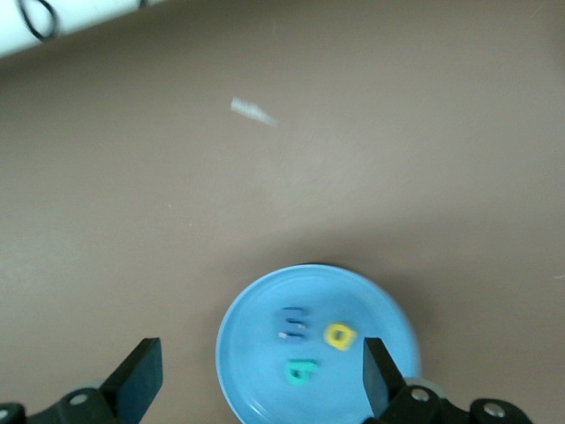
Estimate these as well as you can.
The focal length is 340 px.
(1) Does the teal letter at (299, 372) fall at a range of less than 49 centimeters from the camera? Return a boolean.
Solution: True
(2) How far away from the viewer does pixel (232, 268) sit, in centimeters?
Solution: Close to 37.1 centimeters.
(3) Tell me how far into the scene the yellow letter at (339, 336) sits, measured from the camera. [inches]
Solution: It's about 13.7 inches away.
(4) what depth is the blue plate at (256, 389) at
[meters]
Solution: Maybe 0.360 meters.
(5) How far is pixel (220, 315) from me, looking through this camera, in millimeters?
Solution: Approximately 374 millimeters.
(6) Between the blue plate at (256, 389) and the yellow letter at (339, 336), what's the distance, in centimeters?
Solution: I'd say 10.6 centimeters.
